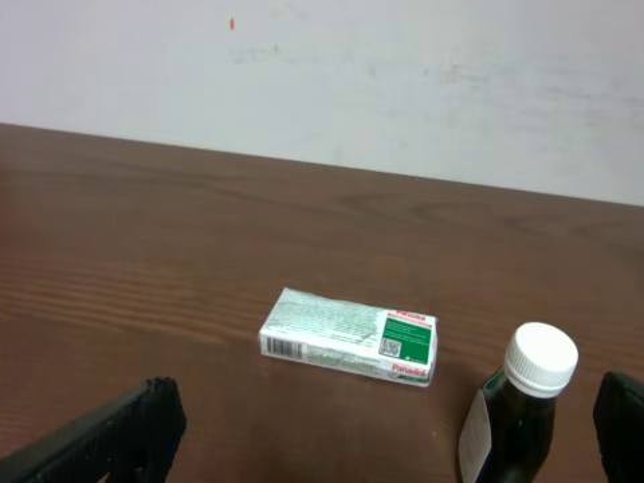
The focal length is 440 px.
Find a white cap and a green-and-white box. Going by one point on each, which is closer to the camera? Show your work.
White cap: pixel (541, 361), depth ~ 19.2 cm
Green-and-white box: pixel (353, 337), depth ~ 30.4 cm
Compare the depths: 19.2 < 30.4
Closer: white cap
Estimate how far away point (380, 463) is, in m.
0.256
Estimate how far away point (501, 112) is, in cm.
56.9
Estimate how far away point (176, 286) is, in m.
0.368
